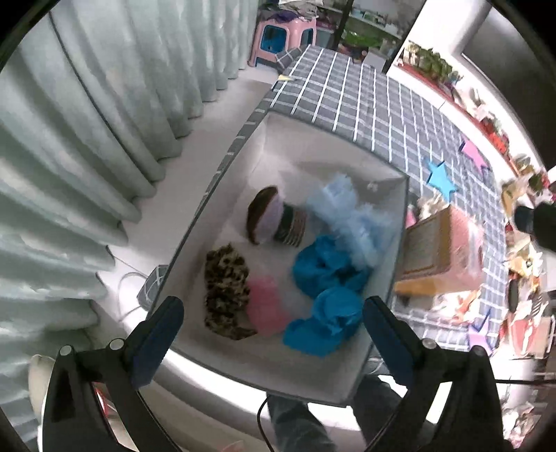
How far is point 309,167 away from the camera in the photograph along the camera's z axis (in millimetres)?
306

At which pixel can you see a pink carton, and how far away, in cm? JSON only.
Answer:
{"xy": [441, 250], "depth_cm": 16.5}

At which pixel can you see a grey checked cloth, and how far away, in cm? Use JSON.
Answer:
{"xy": [365, 97], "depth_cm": 39.3}

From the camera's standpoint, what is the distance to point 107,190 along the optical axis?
557mm

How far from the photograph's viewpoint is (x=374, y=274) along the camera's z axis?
0.22 metres

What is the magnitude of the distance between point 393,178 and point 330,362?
0.24 meters

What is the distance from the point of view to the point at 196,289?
0.811 ft

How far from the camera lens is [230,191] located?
0.24m

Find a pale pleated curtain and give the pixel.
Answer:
(87, 139)

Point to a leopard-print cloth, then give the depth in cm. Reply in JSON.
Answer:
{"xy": [226, 292], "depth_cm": 19.7}

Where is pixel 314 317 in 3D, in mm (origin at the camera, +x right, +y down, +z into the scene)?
(40, 78, 191)

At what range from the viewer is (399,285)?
24.2cm

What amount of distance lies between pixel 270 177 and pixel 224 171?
0.391ft

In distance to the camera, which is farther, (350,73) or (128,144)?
(128,144)

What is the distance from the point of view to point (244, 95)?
1.04m

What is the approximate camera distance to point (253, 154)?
263 mm

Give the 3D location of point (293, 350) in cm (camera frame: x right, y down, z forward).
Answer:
(2.5, 14.3, 24.0)

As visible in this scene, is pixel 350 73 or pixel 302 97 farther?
pixel 350 73

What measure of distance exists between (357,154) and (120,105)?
2.295ft

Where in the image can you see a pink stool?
(281,35)

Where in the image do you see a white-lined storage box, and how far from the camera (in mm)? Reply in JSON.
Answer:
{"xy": [222, 195], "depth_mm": 220}

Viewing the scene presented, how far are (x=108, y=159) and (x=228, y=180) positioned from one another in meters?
0.62
